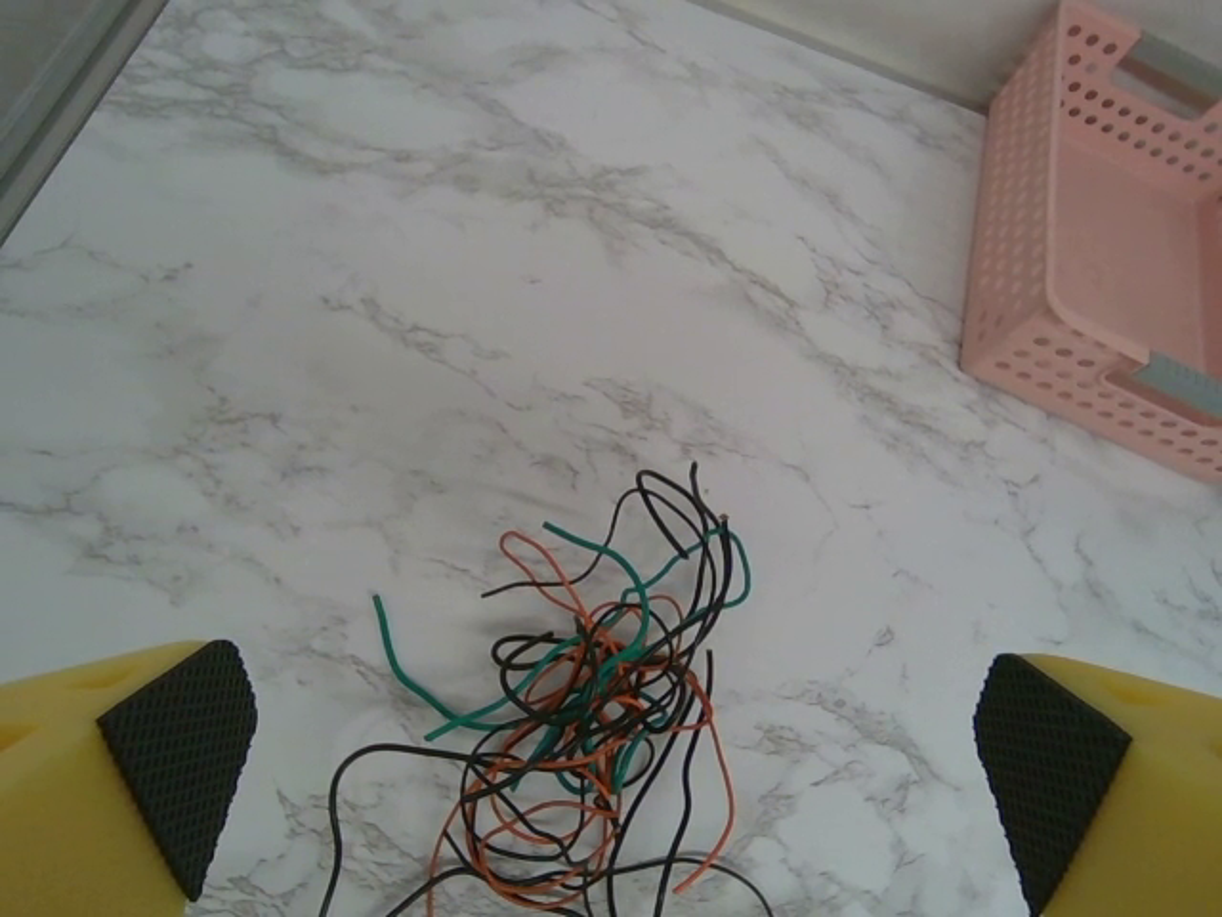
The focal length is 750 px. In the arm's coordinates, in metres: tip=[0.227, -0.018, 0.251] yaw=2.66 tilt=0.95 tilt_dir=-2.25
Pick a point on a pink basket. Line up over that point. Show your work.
Pink basket: pixel (1054, 335)
Going straight down, the gripper lands at: (463, 753)
Gap right in the picture ≈ 0.293 m
Gap up in the picture ≈ 0.216 m
Picture right, in the arm's axes = (cos(yaw), sin(yaw)) = (cos(2.66), sin(2.66)) = (-0.886, 0.463)
Picture up, in the arm's axes = (-sin(yaw), cos(yaw)) = (-0.463, -0.886)
Move = gap right · picture right + gap up · picture up = 0.293 · (-0.886, 0.463) + 0.216 · (-0.463, -0.886) = (-0.360, -0.056) m
Target = tip + move = (0.227, -0.018) + (-0.360, -0.056) = (-0.133, -0.074) m
Length of the move = √((-0.360)² + (-0.056)²) = 0.364 m
Already lined up (within 0.02 m)? 0.364 ≥ 0.02, so no
